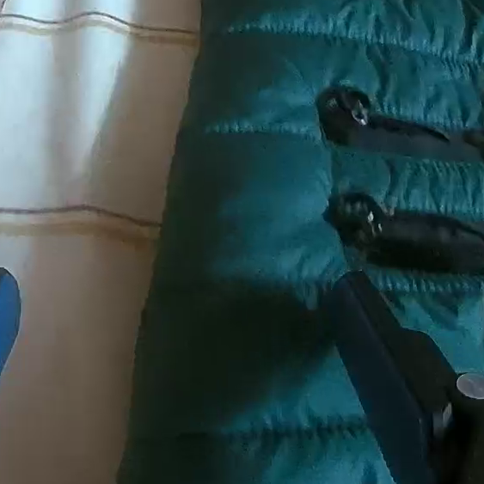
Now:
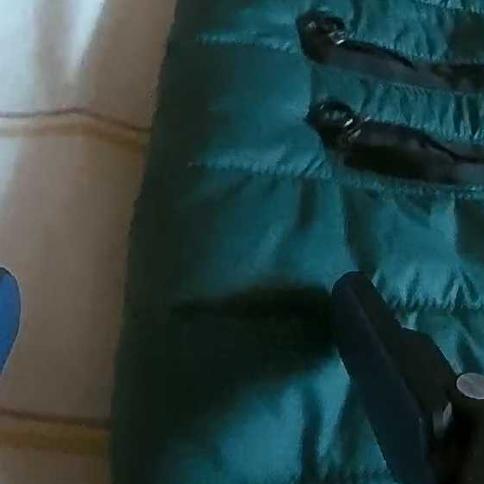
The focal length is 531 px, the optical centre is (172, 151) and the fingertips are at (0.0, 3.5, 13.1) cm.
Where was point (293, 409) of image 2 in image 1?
out of view
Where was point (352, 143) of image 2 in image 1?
[375, 239]
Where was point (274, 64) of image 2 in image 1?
[292, 152]
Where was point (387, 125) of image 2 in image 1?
[414, 214]
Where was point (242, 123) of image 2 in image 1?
[256, 222]
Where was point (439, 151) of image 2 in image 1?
[471, 236]
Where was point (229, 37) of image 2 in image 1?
[243, 124]
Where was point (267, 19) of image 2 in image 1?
[285, 100]
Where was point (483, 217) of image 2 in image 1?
out of view
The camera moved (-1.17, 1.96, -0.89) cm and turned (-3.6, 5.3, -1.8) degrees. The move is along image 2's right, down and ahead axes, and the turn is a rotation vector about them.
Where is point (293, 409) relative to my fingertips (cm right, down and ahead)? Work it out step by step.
Match in image 1: out of view, so can't triangulate
Estimated depth ~ 10.6 cm
Right of the camera ~ 2.7 cm
Down from the camera ~ 5.8 cm
From the fingertips = (right, down, depth) - fingertips = (2.7, 5.8, 10.6) - (0.0, 3.5, 13.1) = (2.7, 2.3, -2.5) cm
Between the fingers? maybe
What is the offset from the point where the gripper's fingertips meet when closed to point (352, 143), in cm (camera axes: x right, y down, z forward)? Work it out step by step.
Match in image 1: (375, 239)
Lens distortion: too large to triangulate
Estimated depth ~ 15.5 cm
Right of the camera ~ 5.5 cm
Down from the camera ~ -0.2 cm
From the fingertips = (right, down, depth) - fingertips = (5.5, -0.2, 15.5) - (0.0, 3.5, 13.1) = (5.5, -3.7, 2.4) cm
Between the fingers? no
